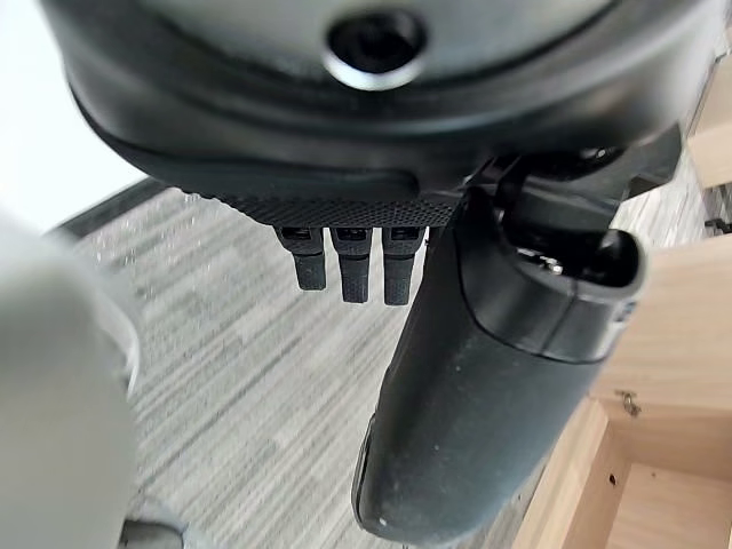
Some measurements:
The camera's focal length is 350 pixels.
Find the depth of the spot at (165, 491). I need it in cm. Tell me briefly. Roughly 52 cm from the viewpoint.
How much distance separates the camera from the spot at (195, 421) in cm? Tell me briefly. Looks like 55 cm.
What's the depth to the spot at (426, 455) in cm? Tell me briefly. Depth: 7 cm.
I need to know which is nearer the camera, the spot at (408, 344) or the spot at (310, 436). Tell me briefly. The spot at (408, 344) is closer.
